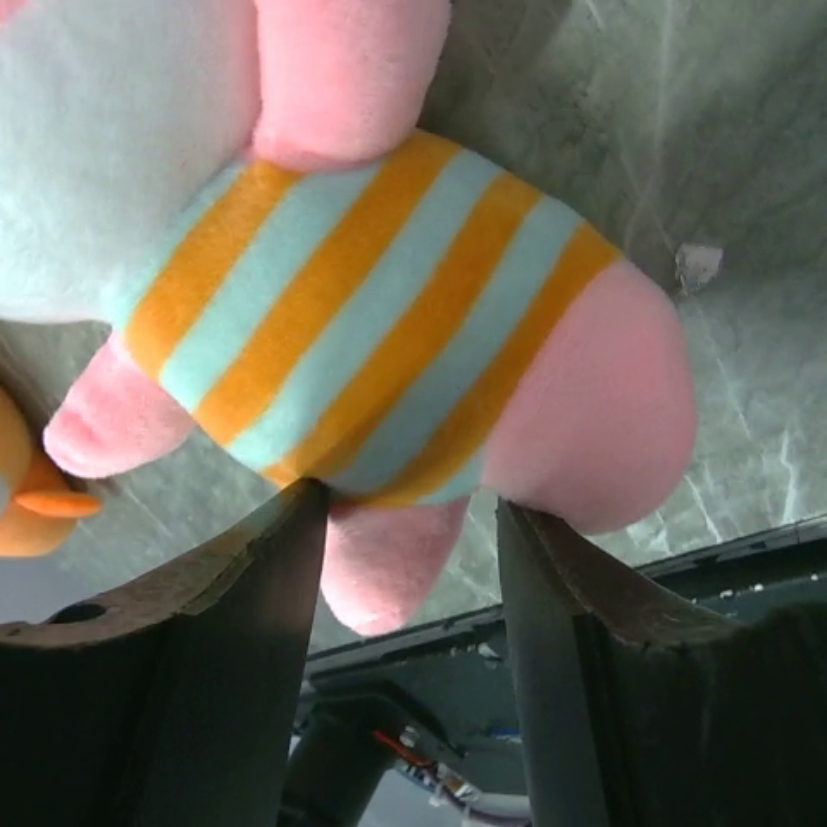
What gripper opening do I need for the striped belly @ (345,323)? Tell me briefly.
Approximately 0.066 m.
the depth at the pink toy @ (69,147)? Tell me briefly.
0.108 m, roughly.
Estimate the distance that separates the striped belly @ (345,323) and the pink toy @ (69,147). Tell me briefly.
approx 0.052 m
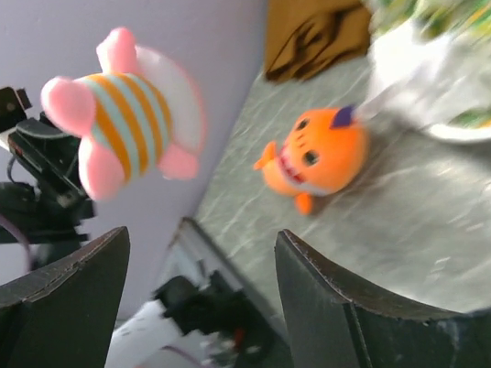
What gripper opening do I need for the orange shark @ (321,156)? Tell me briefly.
Approximately 0.107 m.
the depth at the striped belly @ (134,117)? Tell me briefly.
0.278 m, roughly.
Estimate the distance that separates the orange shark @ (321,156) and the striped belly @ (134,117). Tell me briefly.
approx 0.270 m
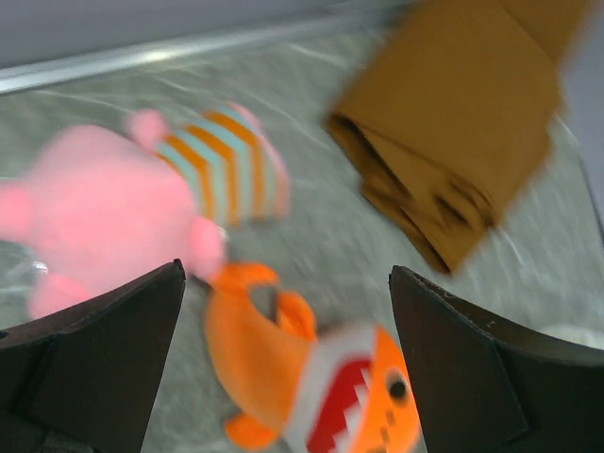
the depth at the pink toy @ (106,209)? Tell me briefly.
0.229 m, roughly.
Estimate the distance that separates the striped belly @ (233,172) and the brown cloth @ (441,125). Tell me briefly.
approx 0.192 m
